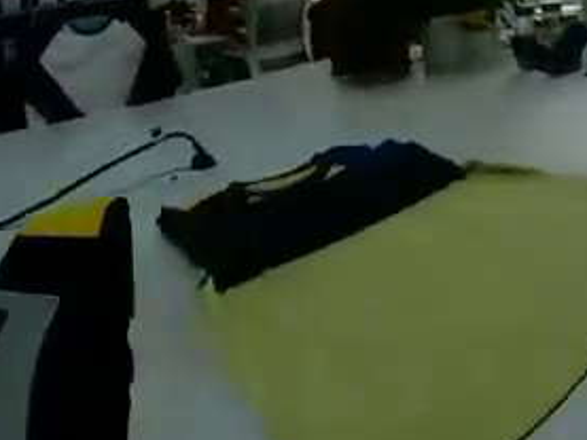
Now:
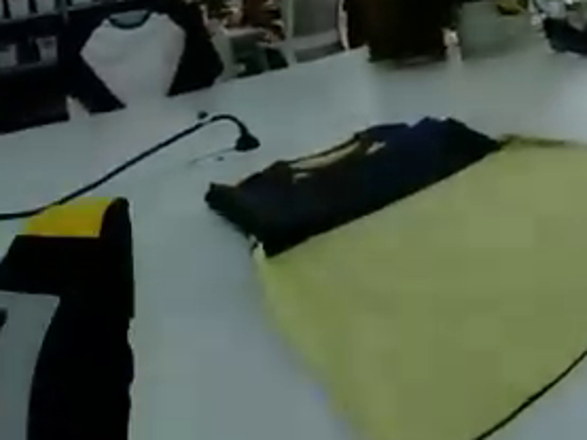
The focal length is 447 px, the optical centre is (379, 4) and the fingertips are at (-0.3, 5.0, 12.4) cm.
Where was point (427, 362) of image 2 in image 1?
[387, 416]
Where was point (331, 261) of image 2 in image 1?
[287, 297]
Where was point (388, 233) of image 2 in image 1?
[346, 269]
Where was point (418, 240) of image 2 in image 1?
[378, 277]
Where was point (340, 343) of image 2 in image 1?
[293, 392]
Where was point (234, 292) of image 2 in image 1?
[182, 331]
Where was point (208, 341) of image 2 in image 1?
[157, 383]
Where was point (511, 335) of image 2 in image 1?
[478, 387]
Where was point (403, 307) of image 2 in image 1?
[361, 353]
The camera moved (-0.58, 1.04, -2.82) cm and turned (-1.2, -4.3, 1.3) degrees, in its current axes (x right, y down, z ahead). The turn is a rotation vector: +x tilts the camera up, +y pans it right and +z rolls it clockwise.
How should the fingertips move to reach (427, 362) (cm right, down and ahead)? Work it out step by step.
Match in image 1: (387, 416)
Lens distortion: too large to triangulate
Depth by eye ≈ 19.1 cm
Right of the camera ≈ 2.7 cm
Down from the camera ≈ 20.3 cm
Offset = (right, down, depth) − fingertips = (2.7, 20.3, 19.1) − (-0.3, 5.0, 12.4) = (3.0, 15.3, 6.7) cm
Would closing now pinch that exact spot? no
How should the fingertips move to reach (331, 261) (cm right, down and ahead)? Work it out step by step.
Match in image 1: (287, 297)
Lens distortion: too large to triangulate
Depth by eye ≈ 31.4 cm
Right of the camera ≈ -3.8 cm
Down from the camera ≈ 20.6 cm
Offset = (right, down, depth) − fingertips = (-3.8, 20.6, 31.4) − (-0.3, 5.0, 12.4) = (-3.5, 15.6, 19.0) cm
Would closing now pinch that exact spot? no
